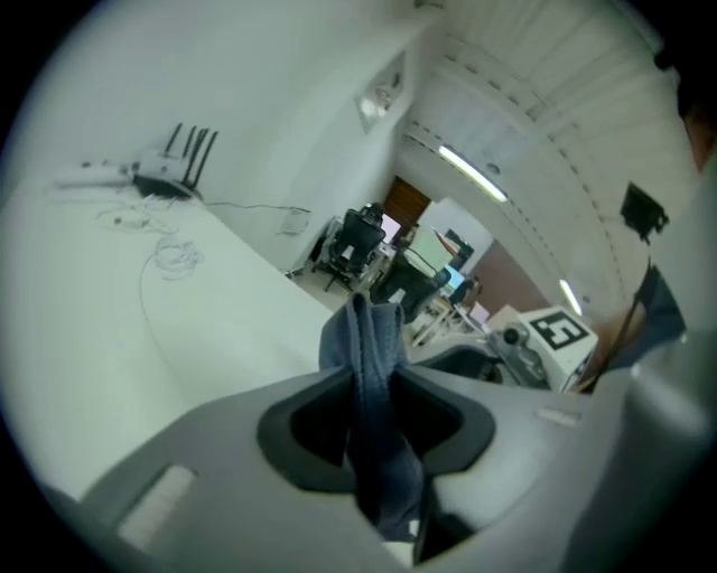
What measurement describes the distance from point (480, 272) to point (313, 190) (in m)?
4.272

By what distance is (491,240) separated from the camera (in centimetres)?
370.0

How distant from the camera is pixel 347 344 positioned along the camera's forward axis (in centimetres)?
10.5

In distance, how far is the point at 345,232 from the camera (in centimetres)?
178.9

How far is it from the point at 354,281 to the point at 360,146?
1572mm

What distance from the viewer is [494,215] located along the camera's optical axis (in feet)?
9.419

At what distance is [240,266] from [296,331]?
188 millimetres

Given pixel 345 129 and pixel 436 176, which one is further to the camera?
pixel 436 176

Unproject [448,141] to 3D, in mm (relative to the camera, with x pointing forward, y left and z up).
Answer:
(2039, -1337, 2289)

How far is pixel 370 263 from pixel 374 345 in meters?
2.108

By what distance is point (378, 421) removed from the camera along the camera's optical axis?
0.090m

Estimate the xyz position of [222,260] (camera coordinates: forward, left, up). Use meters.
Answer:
(0.284, 0.291, 0.050)

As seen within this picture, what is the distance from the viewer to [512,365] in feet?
0.418

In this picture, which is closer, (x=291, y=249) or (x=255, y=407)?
(x=255, y=407)

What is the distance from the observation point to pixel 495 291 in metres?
3.662

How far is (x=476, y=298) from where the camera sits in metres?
3.840

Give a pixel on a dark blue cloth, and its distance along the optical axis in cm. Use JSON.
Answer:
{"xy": [373, 381], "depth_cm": 9.5}
